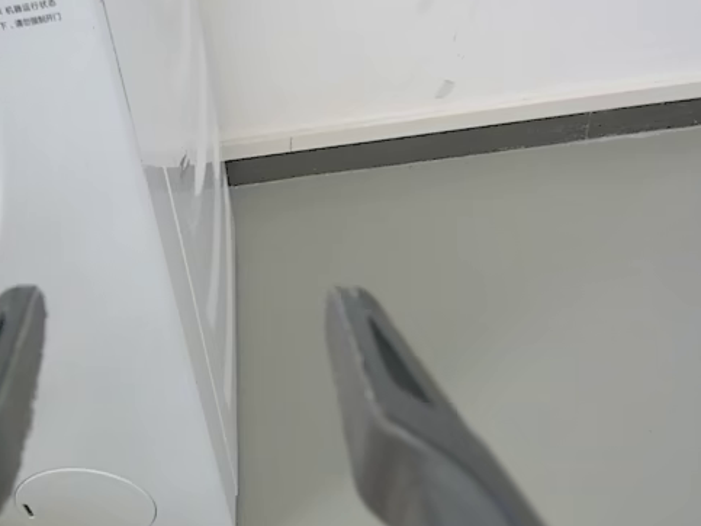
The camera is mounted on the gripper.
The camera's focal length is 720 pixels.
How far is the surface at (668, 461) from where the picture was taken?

Roughly 68.6 centimetres.

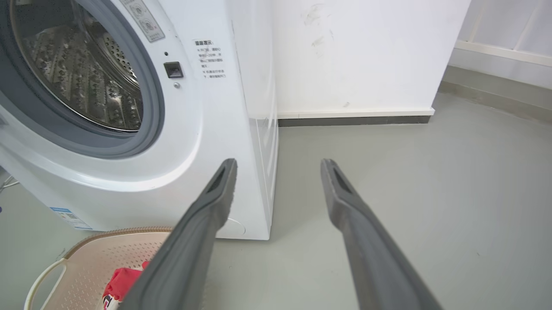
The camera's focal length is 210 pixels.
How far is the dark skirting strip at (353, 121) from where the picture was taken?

Roughly 99.2 centimetres.

